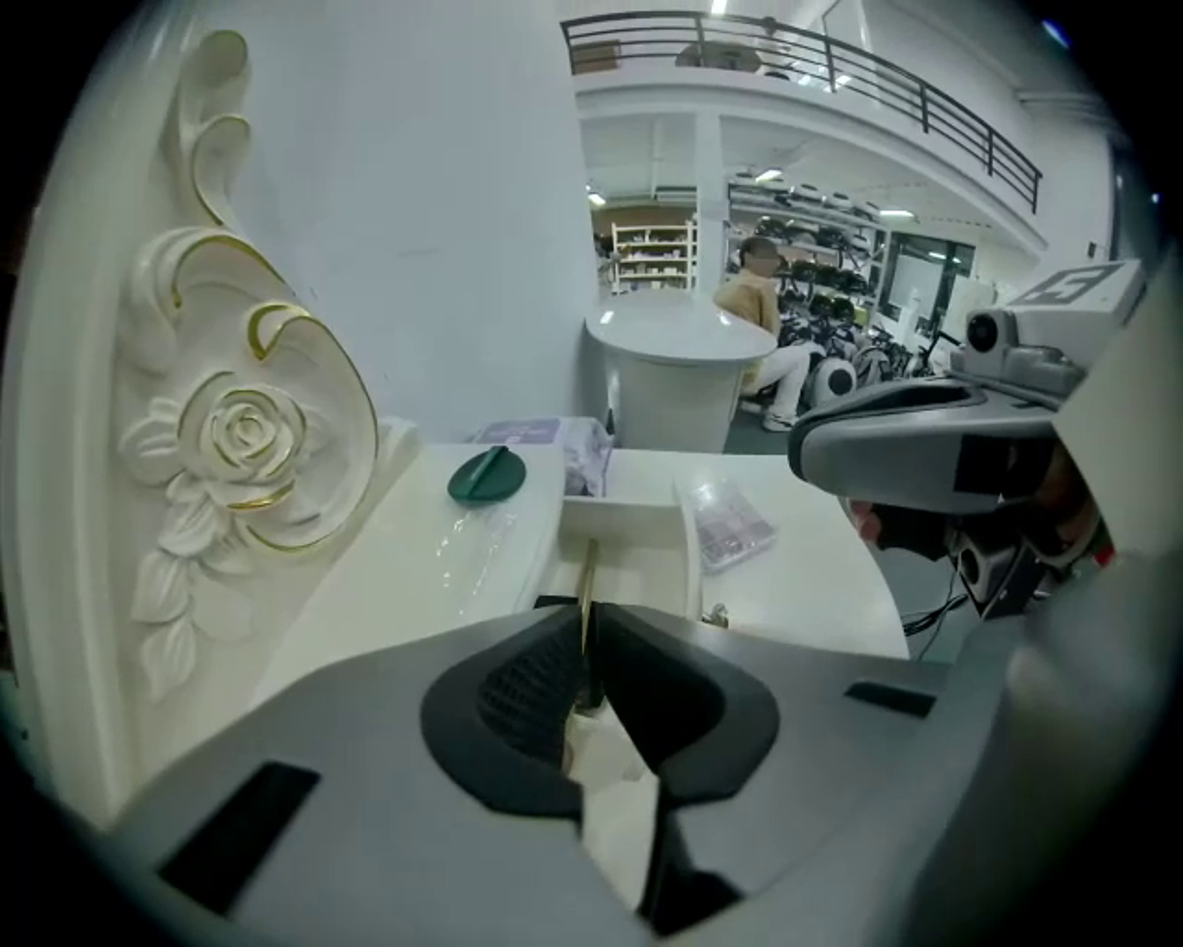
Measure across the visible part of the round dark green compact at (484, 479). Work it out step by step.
Physical size ≈ 5.5 cm
Edges: (450, 497), (523, 460)
Size in the image = √((523 − 450)² + (497 − 460)²) = 82 px
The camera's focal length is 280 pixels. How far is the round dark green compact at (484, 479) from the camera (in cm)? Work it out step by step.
Depth = focal length × physical size ÷ size in the image = 280 × 5.5 ÷ 82 = 18.8 cm
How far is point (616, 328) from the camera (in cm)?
87.0
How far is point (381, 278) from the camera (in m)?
0.191
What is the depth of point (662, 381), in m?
0.790
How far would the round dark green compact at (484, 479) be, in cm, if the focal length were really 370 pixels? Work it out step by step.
Depth = focal length × physical size ÷ size in the image = 370 × 5.5 ÷ 82 = 24.8 cm
